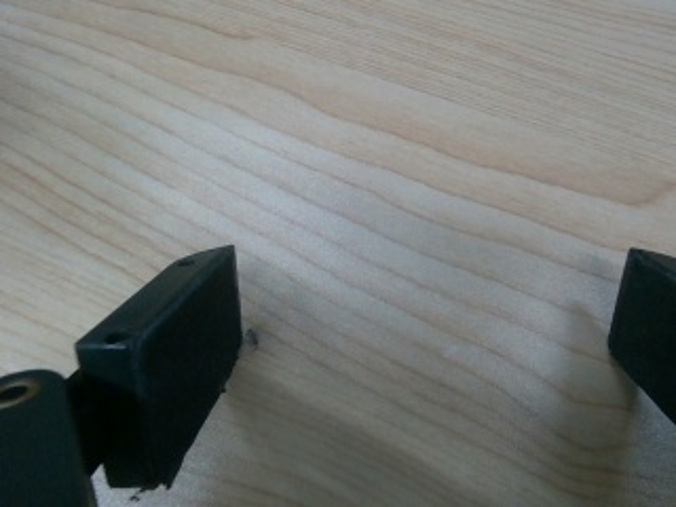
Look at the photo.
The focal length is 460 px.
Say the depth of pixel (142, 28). 6.2 in
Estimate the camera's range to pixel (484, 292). 4.2 in
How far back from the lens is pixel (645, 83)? 5.1 in
